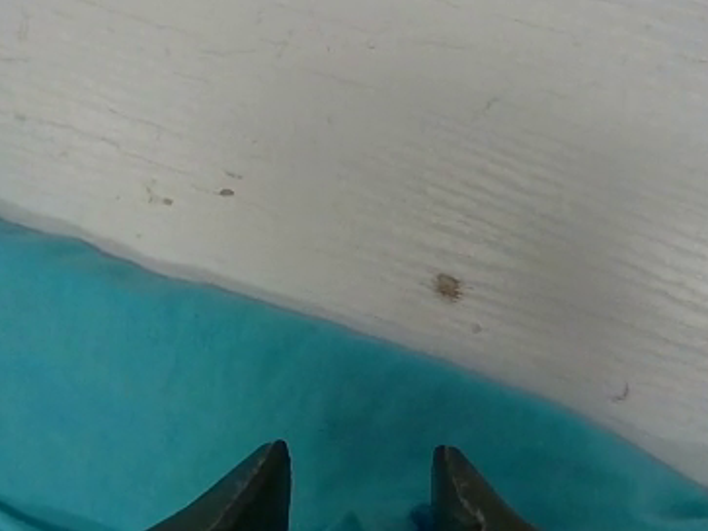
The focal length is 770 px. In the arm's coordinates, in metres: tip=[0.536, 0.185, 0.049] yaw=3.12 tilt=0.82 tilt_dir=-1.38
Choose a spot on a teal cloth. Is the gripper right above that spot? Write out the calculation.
Teal cloth: pixel (2, 397)
Spot straight below the gripper: (386, 443)
Offset right in the image: about -0.098 m
Offset up in the image: about 0.008 m
Image right, in the arm's axes = (cos(yaw), sin(yaw)) = (cos(3.12), sin(3.12)) = (-1.000, 0.022)
Image up, in the arm's axes = (-sin(yaw), cos(yaw)) = (-0.022, -1.000)
Move = offset right * image right + offset up * image up = -0.098 * (-1.000, 0.022) + 0.008 * (-0.022, -1.000) = (0.098, -0.010) m
Goal = tip + move = (0.536, 0.185) + (0.098, -0.010) = (0.634, 0.175) m
Distance to move = sqrt(0.098^2 + (-0.010)^2) = 0.099 m
Lined up (within 0.02 m)? 0.099 >= 0.02, so no
